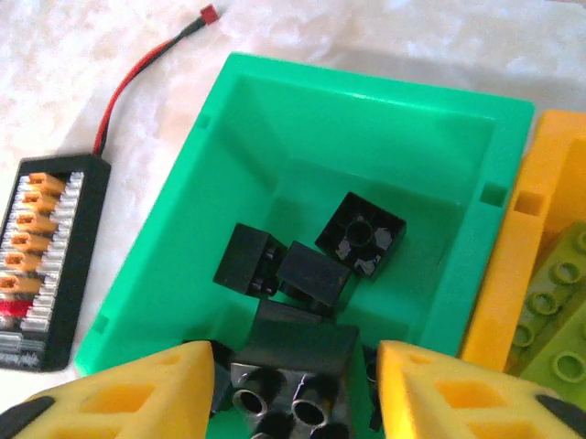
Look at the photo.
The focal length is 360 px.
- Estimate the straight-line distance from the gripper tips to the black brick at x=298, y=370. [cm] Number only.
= 0.3
